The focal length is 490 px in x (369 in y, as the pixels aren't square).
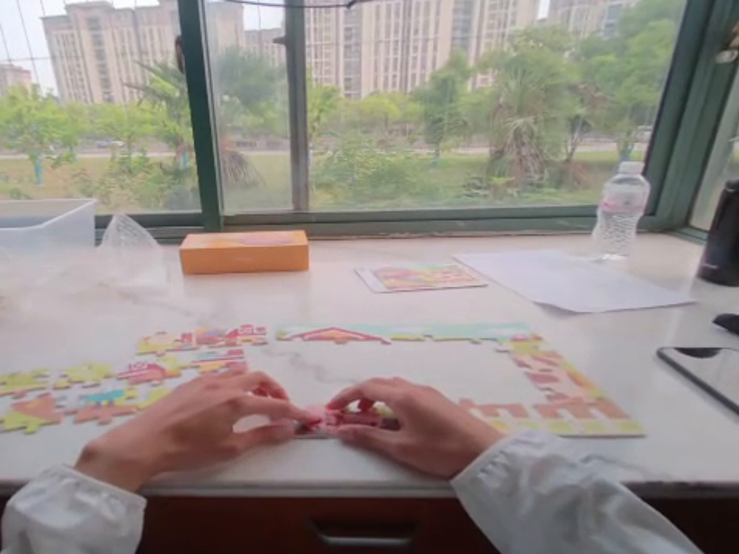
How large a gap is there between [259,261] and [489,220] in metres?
0.548

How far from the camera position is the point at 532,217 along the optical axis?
1.177 metres

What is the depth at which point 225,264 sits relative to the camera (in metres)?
0.839

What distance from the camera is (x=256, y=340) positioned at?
23.76 inches

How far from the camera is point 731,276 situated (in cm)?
87.4

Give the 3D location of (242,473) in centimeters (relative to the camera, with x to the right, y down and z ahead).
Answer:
(-10.0, 19.8, 38.5)

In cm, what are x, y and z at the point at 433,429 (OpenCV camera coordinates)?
(4.2, 14.8, 40.1)

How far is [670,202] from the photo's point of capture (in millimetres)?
1192

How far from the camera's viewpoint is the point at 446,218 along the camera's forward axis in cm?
113.5

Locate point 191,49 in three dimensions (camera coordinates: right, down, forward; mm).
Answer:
(-319, -549, 800)

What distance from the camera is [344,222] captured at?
1118 millimetres

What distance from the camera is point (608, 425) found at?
0.492 metres

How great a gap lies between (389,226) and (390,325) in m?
0.528

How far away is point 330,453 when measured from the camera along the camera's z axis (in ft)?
1.387

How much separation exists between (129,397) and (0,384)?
6.00 inches
